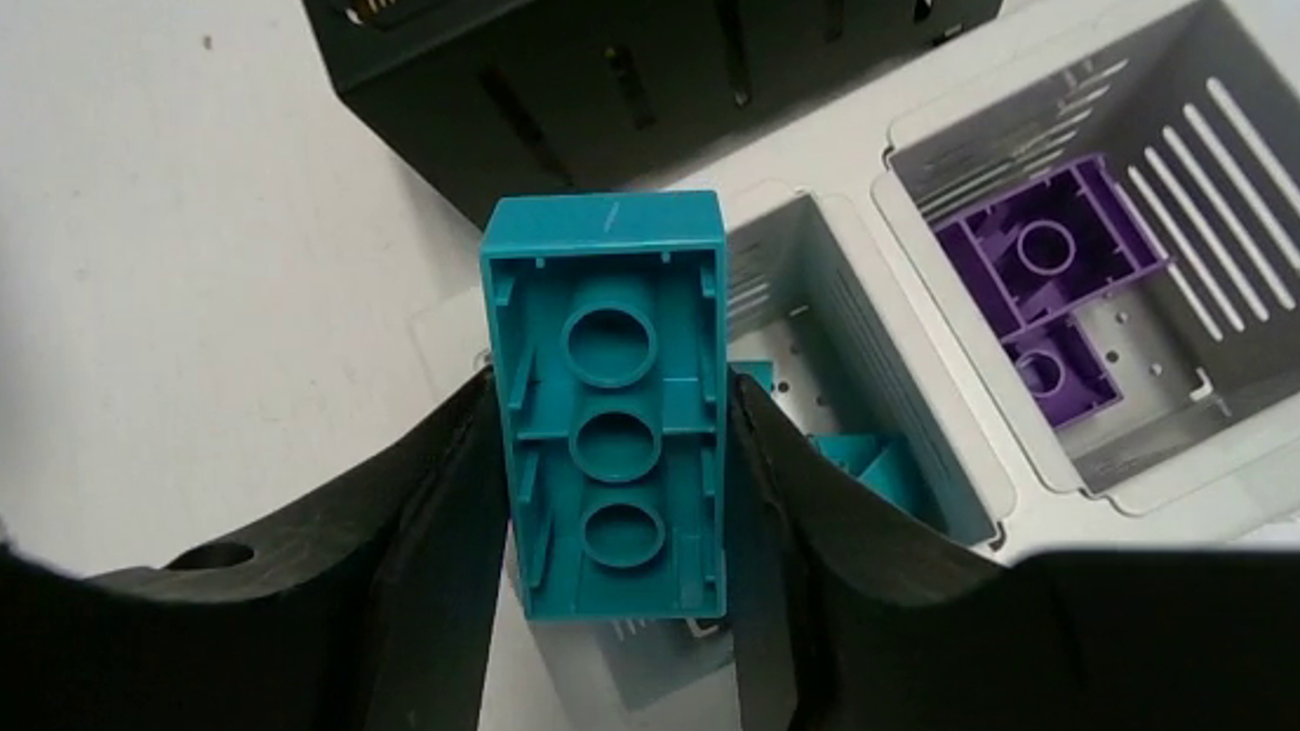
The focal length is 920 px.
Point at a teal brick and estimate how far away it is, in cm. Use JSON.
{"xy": [605, 349], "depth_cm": 12.7}
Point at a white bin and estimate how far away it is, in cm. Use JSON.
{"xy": [1294, 184], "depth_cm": 18.7}
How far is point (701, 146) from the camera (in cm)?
31.5
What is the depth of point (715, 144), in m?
0.33
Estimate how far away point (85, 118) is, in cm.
37.8
